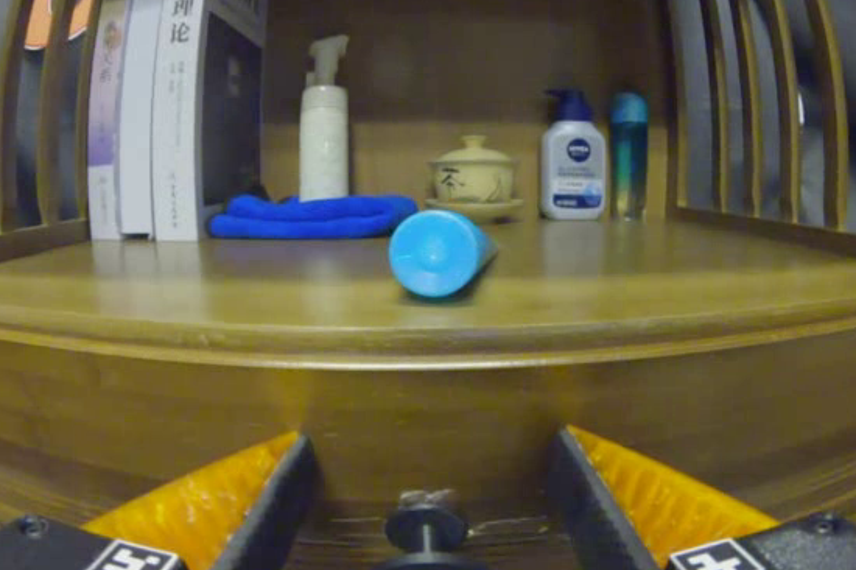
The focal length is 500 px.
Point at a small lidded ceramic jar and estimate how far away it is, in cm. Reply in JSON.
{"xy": [472, 176], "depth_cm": 41.3}
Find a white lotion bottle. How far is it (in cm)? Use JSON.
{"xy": [573, 158], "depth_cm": 44.9}
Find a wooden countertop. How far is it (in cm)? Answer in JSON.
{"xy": [299, 306], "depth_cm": 16.6}
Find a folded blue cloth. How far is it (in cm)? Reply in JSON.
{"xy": [312, 215], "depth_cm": 34.4}
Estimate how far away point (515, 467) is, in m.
0.140
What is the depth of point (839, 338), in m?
0.141
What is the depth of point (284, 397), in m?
0.134
